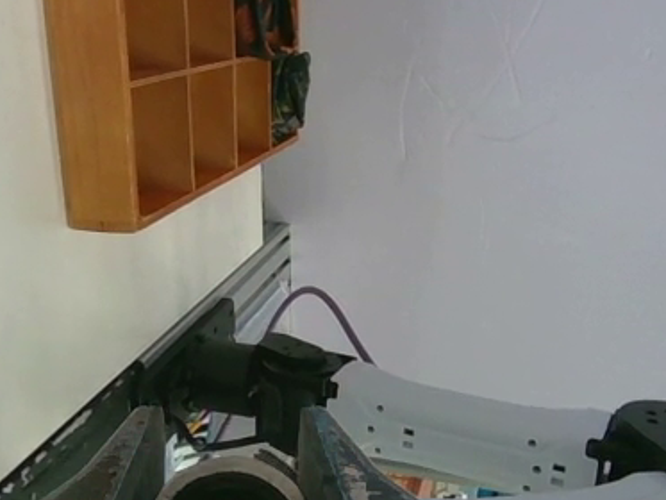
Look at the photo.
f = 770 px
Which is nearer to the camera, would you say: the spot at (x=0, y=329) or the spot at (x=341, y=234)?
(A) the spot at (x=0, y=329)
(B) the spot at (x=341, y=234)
A
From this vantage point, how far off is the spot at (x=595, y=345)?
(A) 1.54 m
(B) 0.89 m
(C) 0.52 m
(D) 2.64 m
B
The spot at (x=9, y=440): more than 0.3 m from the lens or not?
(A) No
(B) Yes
B
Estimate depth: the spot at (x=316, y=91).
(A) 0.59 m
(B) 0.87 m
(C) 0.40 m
B
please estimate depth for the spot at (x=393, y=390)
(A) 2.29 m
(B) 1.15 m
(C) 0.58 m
C
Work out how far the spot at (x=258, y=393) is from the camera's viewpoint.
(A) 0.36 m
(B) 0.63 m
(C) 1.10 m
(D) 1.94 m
B
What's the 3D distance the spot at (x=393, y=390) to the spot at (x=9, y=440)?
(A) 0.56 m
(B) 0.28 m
B
